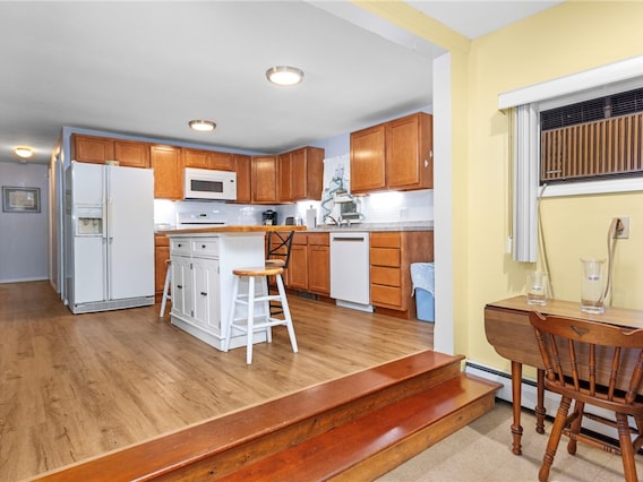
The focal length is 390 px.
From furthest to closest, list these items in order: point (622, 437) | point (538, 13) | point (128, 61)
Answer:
1. point (128, 61)
2. point (538, 13)
3. point (622, 437)

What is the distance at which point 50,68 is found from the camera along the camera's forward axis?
3086 mm

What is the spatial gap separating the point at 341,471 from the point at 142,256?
385cm

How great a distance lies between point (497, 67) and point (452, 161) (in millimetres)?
636

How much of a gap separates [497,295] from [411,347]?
724mm

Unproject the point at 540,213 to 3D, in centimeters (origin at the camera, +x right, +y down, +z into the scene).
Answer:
(129, -16, 227)

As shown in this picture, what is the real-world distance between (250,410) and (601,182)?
2.14 metres

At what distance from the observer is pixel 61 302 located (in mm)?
5047

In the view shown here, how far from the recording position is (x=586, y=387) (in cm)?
165

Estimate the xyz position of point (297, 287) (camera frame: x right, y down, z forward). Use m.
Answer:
(-0.32, 0.62, 5.09)

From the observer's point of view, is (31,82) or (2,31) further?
(31,82)

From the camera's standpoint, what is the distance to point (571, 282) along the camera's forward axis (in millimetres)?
2157

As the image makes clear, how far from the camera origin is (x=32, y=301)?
5.15 meters

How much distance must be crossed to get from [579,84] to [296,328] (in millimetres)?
2648

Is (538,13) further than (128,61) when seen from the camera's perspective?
No

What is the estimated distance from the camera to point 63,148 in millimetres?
4853

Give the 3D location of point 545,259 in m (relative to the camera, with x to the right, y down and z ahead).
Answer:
(1.31, 0.11, 2.25)

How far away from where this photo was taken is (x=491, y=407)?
233 cm

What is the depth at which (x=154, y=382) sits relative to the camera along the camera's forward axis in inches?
88.1

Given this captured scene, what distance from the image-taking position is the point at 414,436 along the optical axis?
73.3 inches

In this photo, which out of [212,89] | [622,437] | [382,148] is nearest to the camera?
[622,437]

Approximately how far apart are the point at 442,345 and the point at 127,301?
11.8ft

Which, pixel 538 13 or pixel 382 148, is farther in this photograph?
pixel 382 148
